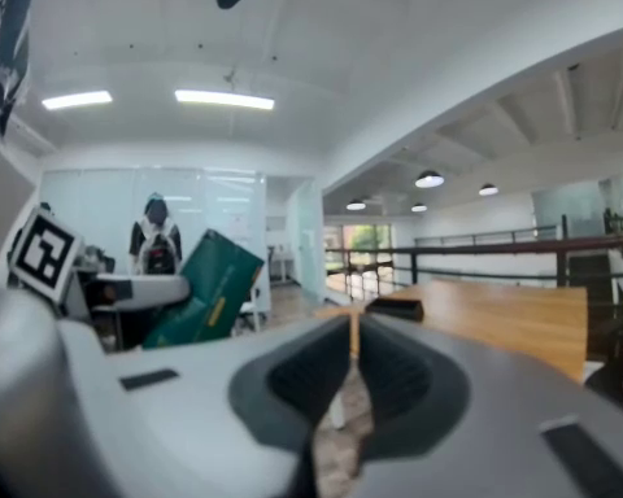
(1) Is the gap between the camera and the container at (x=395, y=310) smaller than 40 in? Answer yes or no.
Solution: yes
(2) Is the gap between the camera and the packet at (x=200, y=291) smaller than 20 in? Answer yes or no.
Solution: yes
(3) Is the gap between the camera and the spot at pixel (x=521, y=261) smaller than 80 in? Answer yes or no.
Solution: no
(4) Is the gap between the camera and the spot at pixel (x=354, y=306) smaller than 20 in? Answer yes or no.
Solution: no
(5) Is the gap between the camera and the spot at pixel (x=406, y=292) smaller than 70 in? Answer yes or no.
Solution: yes
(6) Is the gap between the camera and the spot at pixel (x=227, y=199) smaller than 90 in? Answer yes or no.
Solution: no
